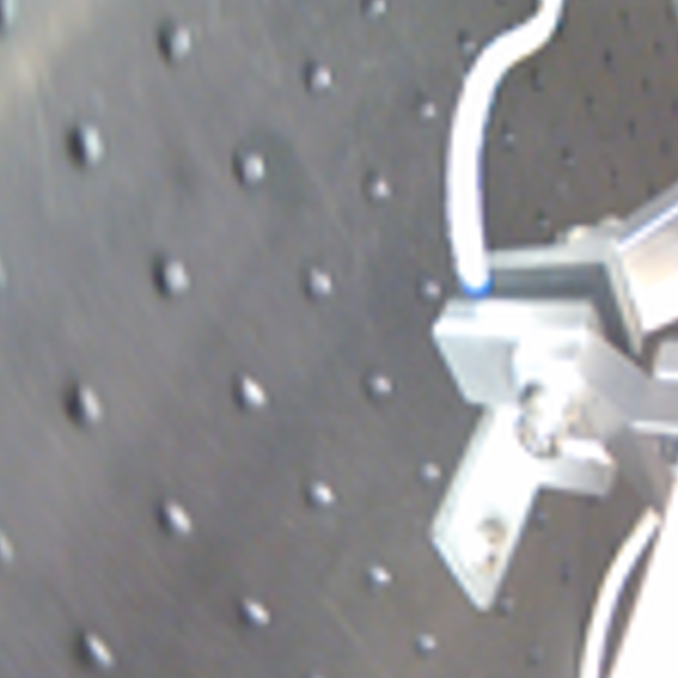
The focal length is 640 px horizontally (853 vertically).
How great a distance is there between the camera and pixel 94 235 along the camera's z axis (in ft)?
0.361

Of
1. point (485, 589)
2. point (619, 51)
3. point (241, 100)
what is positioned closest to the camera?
point (241, 100)

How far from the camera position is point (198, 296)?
123mm

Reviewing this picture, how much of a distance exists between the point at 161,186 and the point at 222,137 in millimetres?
16

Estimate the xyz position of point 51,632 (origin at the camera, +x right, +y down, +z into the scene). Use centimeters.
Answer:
(-5.2, 4.0, 10.4)

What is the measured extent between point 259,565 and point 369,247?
60 mm

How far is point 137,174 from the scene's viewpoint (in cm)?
11.5

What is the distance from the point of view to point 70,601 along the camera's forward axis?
0.350 ft

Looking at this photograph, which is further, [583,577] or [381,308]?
[583,577]

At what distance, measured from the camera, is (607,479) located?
0.169 meters

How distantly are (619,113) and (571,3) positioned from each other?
1.66 inches

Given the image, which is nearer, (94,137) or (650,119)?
(94,137)

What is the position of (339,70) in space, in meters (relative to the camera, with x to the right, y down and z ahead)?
(0.000, -0.047, 0.145)

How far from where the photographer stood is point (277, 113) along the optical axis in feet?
0.441

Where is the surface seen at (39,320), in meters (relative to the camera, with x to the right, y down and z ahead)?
(-0.052, -0.002, 0.104)

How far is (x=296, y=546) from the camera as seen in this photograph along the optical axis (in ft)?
0.452

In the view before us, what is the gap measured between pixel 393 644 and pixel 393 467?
35 millimetres

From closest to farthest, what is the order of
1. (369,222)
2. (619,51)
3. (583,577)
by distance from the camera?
1. (369,222)
2. (583,577)
3. (619,51)

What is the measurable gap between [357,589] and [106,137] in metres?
0.095

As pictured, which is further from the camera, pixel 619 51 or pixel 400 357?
pixel 619 51

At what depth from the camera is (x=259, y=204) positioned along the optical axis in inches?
5.20

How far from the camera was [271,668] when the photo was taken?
0.439 feet

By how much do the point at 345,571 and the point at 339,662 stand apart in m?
0.017
